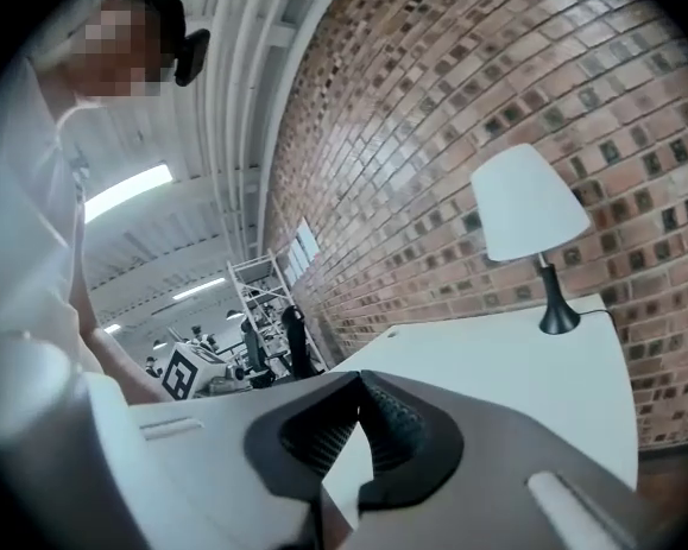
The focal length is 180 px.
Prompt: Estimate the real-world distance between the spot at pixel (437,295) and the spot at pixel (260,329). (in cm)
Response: ~230.6 cm

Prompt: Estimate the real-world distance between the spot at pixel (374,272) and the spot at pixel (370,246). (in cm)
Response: ~13.1 cm

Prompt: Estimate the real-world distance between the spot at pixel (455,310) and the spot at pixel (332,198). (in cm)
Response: ~81.5 cm

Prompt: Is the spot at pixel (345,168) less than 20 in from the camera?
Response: no

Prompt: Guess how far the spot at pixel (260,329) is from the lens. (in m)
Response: Its depth is about 2.250 m.

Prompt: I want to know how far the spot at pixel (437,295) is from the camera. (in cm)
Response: That's 60.4 cm.

